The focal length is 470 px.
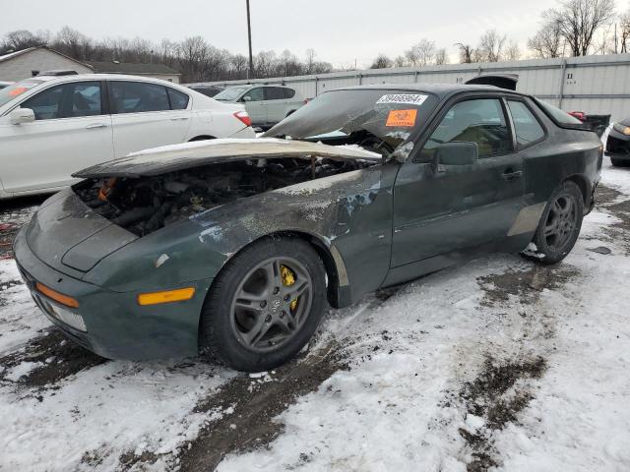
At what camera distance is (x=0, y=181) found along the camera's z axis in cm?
505

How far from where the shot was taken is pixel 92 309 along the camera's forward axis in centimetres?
197

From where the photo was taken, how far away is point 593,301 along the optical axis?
326 cm

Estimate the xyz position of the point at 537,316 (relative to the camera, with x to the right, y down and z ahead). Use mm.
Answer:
(1449, 521, 3055)

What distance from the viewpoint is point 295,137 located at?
3459mm

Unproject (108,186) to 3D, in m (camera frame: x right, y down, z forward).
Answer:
(-1.27, -0.31, 2.90)

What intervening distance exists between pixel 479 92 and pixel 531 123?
2.09ft

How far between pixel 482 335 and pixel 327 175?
1.32 meters

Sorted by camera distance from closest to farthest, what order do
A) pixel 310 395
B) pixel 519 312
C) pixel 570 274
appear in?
pixel 310 395 < pixel 519 312 < pixel 570 274

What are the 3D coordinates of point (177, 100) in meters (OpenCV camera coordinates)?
(-1.80, -1.77, 6.16)

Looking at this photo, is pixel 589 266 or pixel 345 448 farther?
pixel 589 266

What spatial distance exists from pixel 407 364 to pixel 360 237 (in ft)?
2.33

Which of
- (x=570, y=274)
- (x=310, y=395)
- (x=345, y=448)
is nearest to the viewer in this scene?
(x=345, y=448)

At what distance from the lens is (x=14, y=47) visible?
71000 millimetres

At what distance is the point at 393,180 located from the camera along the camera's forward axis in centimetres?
269

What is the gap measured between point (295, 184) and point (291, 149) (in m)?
0.23

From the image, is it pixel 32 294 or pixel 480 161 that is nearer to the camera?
pixel 32 294

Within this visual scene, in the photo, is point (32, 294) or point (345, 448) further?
point (32, 294)

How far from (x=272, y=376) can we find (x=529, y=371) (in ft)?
4.36

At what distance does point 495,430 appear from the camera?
78.7 inches

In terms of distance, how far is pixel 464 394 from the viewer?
87.8 inches

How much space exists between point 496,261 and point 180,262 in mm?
2923

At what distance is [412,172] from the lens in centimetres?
277
